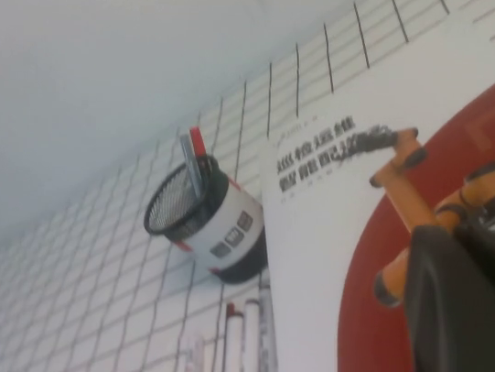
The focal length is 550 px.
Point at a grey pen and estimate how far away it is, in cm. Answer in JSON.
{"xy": [192, 166], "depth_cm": 49.9}
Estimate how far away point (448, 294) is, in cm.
8.5
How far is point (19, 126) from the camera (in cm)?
94.1
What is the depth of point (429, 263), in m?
0.099
